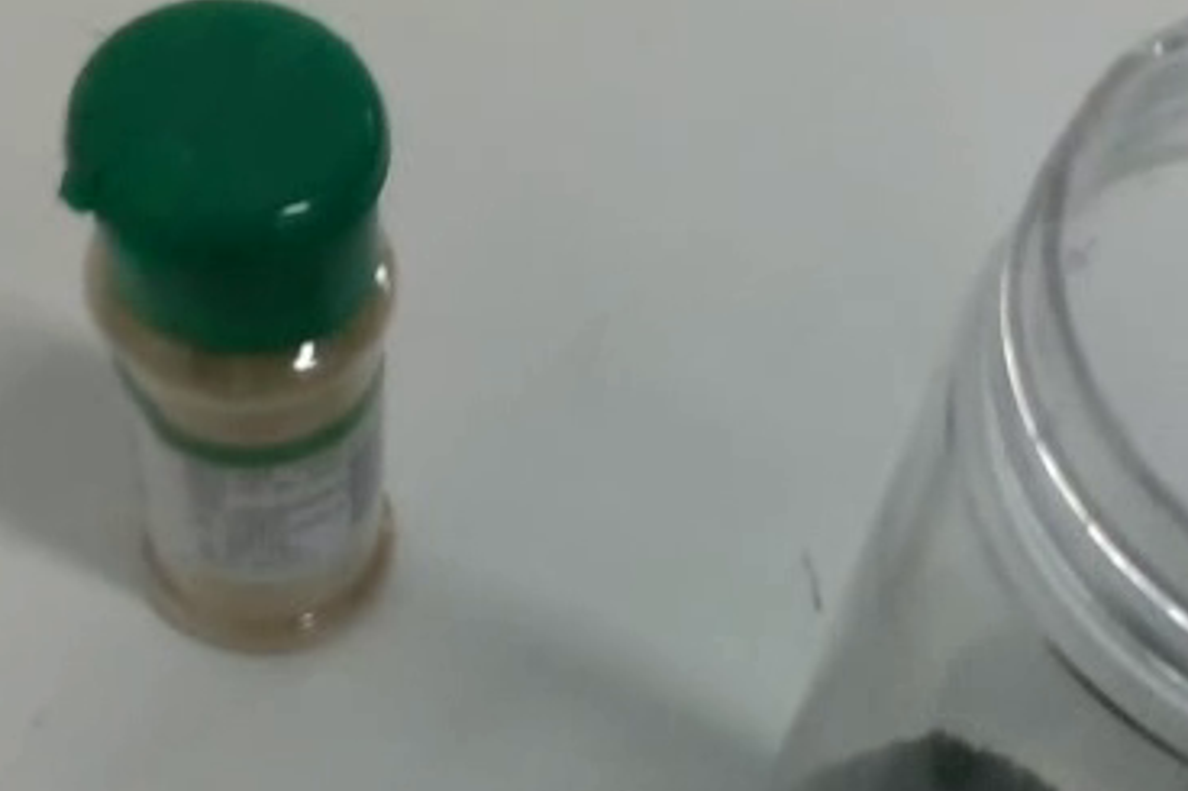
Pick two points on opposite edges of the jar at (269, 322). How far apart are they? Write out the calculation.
Real size ≈ 3.5 cm
Opposite edges: (102, 328), (389, 319)
Size in pixels = √((389 − 102)² + (328 − 319)²) = 287 px
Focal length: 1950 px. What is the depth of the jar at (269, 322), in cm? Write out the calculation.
Distance = focal length × real size / size in pixels = 1950 × 3.5 / 287 = 23.8 cm
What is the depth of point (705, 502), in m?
0.331
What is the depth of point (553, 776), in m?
0.303
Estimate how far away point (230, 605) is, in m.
0.295
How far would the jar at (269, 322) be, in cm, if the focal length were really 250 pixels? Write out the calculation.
Distance = focal length × real size / size in pixels = 250 × 3.5 / 287 = 3.0 cm
